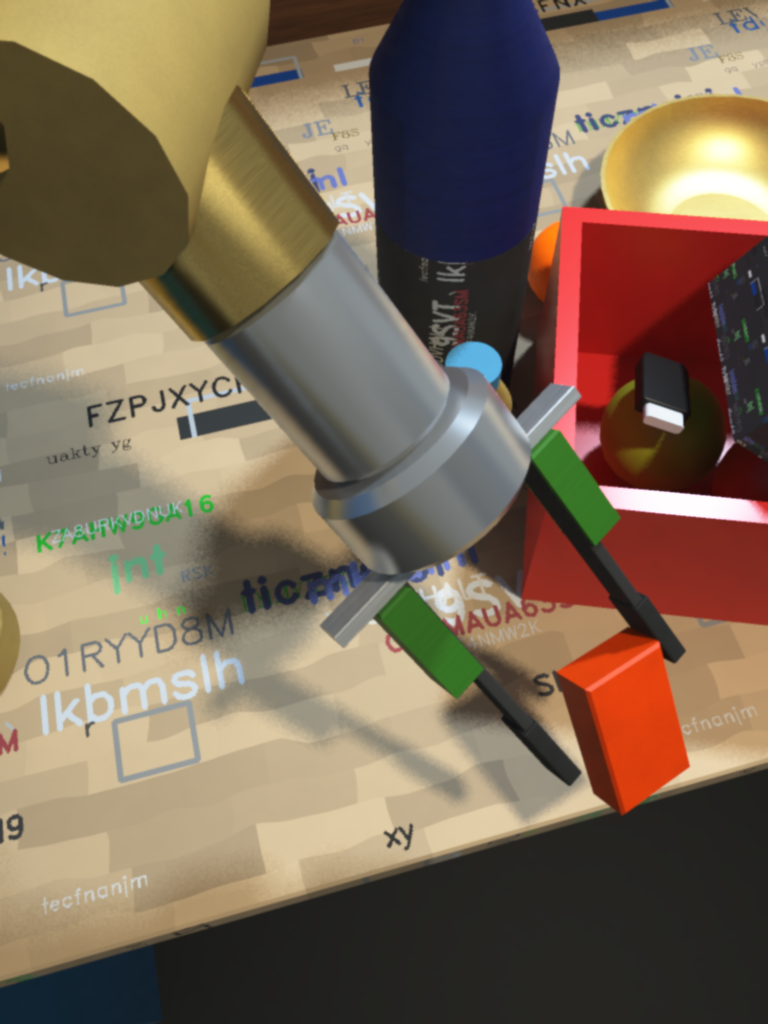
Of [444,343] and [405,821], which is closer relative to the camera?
[405,821]

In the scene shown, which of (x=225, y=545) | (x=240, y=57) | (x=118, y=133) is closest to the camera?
(x=118, y=133)

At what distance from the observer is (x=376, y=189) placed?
0.456 m

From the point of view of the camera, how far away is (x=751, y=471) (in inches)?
19.27

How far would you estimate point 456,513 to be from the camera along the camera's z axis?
0.918 feet

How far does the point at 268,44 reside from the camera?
0.792 m

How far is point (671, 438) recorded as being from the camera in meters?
0.506

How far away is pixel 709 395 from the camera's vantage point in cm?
51.8

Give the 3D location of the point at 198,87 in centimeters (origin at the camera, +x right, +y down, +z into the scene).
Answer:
(-4.6, -10.5, 22.1)

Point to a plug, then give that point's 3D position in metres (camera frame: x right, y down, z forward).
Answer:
[662,392], at (0.153, -0.066, 0.489)

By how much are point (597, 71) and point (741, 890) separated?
938mm

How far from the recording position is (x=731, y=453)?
51.0 centimetres

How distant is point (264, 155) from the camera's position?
0.241 meters

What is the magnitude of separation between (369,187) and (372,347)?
48.6 centimetres

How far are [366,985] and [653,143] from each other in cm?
94.7

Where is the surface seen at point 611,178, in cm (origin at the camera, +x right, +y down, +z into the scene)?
(16.8, -24.6, 65.7)

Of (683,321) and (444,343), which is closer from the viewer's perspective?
(444,343)

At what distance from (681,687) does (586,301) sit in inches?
9.76
